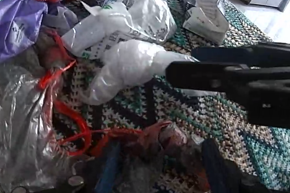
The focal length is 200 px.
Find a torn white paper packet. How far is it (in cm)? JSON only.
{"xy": [208, 11], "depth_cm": 22.9}
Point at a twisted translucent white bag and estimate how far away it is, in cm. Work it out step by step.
Pixel: (126, 70)
Opposite edges: (122, 41), (141, 85)
Apparent size = sqrt((141 - 122)^2 + (85 - 41)^2) = 48 px
Actual size ≈ 3.4 cm
Distance = focal length * actual size / apparent size = 200 * 3.4 / 48 = 14.2 cm
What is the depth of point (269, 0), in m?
1.98
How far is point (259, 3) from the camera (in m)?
1.92
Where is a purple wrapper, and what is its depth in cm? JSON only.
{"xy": [12, 28], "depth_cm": 10.1}
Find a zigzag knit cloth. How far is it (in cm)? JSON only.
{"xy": [231, 132], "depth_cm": 15.5}
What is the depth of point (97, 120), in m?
0.13
